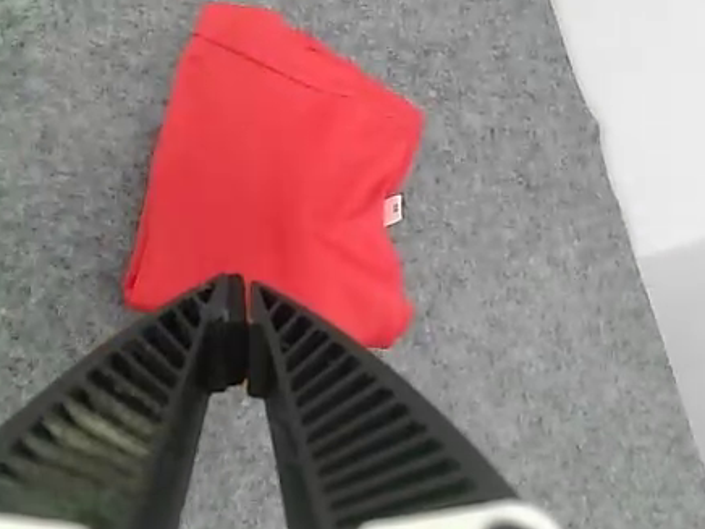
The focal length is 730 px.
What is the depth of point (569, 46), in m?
0.566
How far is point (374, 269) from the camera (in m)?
0.349
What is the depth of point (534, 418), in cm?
42.0
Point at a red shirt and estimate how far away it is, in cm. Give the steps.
Location: (275, 177)
Endpoints: (153, 151), (398, 191)
Size in the image = √((398 − 153)² + (191 − 151)²) = 248 px
Real size ≈ 12.5 cm
Depth = focal length × real size ÷ size in the image = 730 × 12.5 ÷ 248 = 36.8 cm
